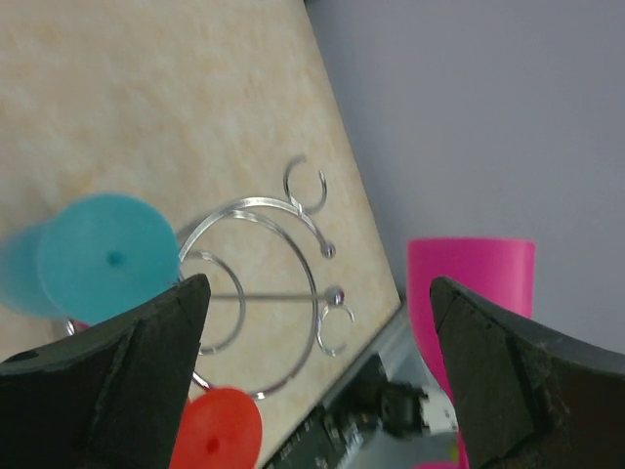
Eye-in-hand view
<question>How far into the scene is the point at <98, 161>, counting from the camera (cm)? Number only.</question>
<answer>43.7</answer>
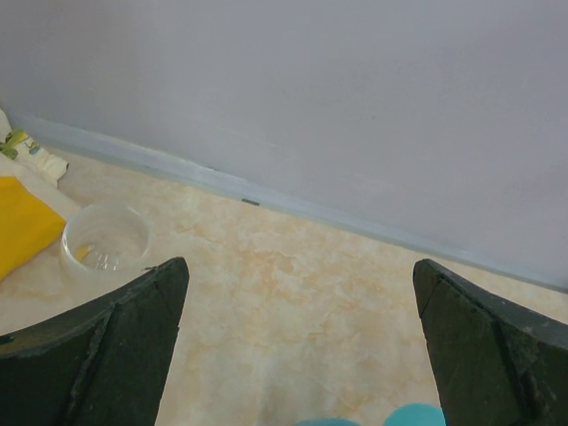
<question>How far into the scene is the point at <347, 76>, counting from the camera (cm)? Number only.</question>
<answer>41.5</answer>
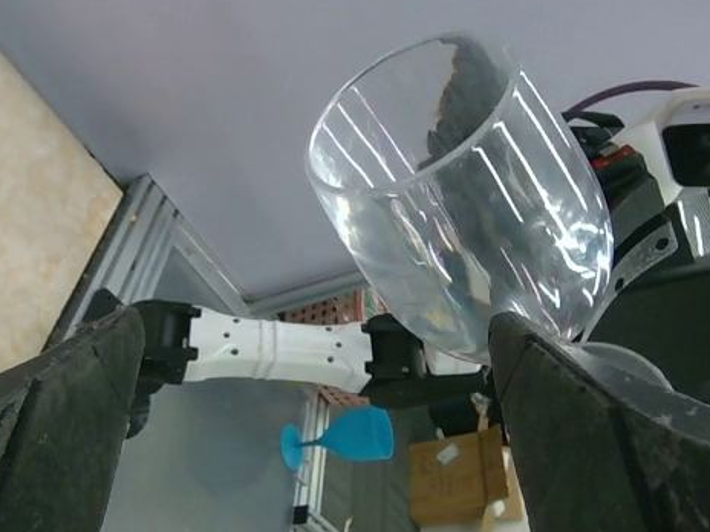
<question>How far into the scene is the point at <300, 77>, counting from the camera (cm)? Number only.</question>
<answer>73.5</answer>
